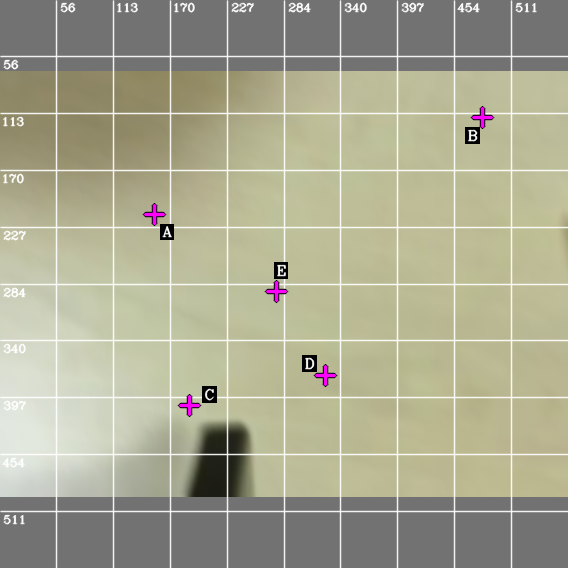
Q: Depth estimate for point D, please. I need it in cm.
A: 44.3 cm
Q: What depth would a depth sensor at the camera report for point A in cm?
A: 39.1 cm
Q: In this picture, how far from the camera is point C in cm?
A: 42.8 cm
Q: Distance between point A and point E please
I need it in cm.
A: 6.4 cm
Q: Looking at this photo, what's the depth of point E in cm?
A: 41.9 cm
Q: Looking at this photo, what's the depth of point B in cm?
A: 41.6 cm
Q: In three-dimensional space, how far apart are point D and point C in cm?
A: 6.5 cm
